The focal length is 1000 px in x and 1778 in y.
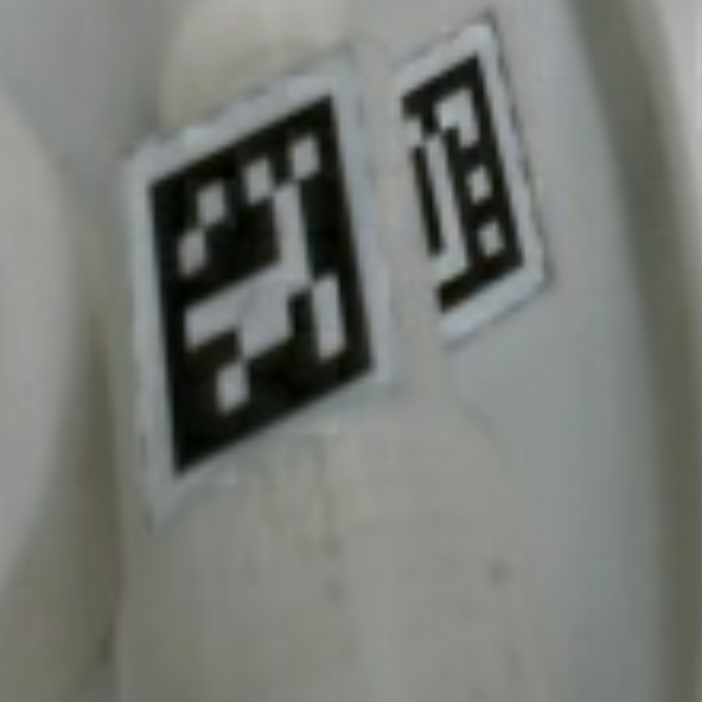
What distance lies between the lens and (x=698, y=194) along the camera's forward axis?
0.12 metres

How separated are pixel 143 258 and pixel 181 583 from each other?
0.069 ft

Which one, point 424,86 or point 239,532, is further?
point 424,86

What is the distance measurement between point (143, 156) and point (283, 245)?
0.02 m

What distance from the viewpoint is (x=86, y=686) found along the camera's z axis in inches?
5.29

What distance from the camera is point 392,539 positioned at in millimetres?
91

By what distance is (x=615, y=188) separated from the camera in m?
0.13

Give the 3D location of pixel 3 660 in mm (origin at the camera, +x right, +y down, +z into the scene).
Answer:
(-37, 19, 118)

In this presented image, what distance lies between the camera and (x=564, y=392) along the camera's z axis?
13.0 centimetres

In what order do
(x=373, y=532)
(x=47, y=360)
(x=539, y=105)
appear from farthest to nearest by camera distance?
(x=539, y=105)
(x=47, y=360)
(x=373, y=532)

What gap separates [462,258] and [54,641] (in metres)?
0.06

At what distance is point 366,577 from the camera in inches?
3.56

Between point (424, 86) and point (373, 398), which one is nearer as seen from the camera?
point (373, 398)

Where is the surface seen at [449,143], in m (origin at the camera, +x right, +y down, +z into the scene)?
(0.014, -0.016, 0.141)

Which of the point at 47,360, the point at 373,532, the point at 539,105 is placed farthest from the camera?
the point at 539,105

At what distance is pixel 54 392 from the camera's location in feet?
0.38

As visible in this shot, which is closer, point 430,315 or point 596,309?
point 430,315

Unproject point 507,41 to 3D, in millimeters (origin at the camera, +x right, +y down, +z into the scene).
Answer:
(22, -25, 142)

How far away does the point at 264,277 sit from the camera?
4.06 inches

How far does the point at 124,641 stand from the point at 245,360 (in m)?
0.02

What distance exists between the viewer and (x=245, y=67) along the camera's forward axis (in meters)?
0.12
